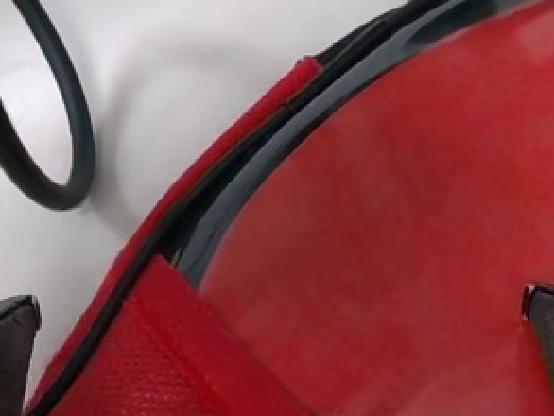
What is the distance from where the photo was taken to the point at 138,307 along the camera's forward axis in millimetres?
120

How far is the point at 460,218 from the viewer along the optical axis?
11.9cm

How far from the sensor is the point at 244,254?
0.12 m

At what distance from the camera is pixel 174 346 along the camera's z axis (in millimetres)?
114

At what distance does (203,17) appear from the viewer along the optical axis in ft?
0.58

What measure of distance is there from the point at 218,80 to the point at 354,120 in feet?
0.15

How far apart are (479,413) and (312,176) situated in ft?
0.15

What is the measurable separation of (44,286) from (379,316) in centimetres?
6.6

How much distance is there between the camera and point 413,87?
0.13 meters

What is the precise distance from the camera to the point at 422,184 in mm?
122

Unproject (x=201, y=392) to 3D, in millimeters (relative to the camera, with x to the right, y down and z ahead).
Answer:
(-11, 27, 107)

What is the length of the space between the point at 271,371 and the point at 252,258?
0.061 ft

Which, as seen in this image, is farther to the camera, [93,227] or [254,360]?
[93,227]

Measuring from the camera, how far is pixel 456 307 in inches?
4.37

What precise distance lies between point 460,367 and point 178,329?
42mm

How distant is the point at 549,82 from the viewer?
0.430 feet

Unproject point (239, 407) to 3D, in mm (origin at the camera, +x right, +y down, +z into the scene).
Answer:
(-5, 28, 102)

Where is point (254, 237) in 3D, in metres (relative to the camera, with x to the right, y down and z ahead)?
(-0.004, 0.005, 0.118)

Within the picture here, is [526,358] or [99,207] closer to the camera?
[526,358]

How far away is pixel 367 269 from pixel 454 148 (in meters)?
0.03

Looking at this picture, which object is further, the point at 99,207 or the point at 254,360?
the point at 99,207
